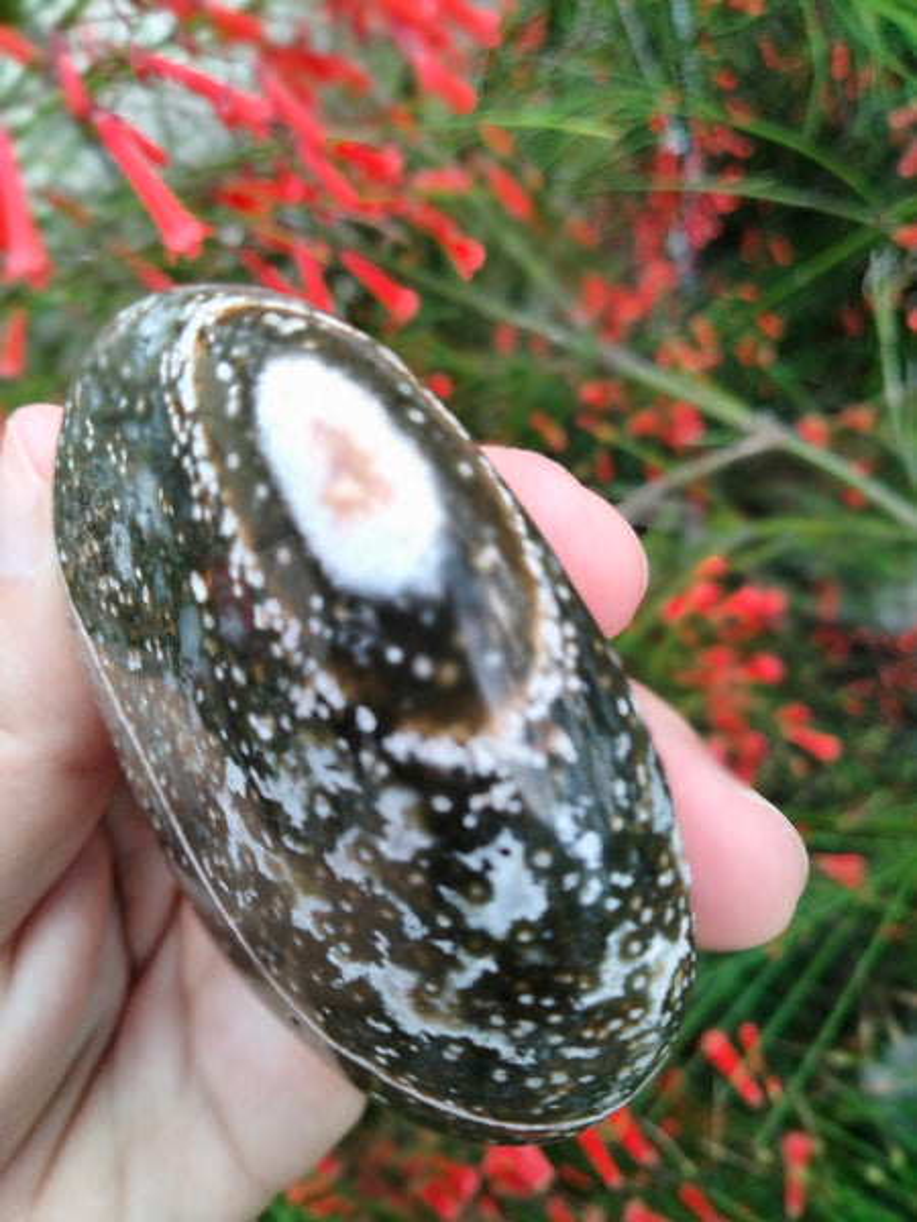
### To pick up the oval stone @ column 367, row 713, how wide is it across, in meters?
Approximately 0.041 m.

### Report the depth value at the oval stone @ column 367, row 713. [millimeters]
Maybe 134 mm.

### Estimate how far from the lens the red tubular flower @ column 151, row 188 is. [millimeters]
Maybe 189 mm.

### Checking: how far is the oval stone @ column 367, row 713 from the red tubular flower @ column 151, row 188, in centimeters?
About 8.4 cm, straight-line.

